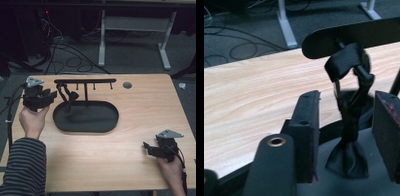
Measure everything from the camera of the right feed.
> The spot at (275, 20) and the spot at (240, 51): distance? (in cm)
In the real scene, the spot at (275, 20) and the spot at (240, 51) are separated by 43.1 centimetres, point to point.
> Which of these is closer to the viewer: the spot at (240, 51) or the spot at (275, 20)?
From the camera's viewpoint, the closer of the spot at (240, 51) and the spot at (275, 20) is the spot at (240, 51).
> the depth at the spot at (327, 89)? (in cm)
Measured from the camera, the spot at (327, 89) is 36.7 centimetres away.
> Along the viewing direction, how far away is the spot at (223, 92)? (in cm)
The spot at (223, 92) has a depth from the camera of 37.1 centimetres.
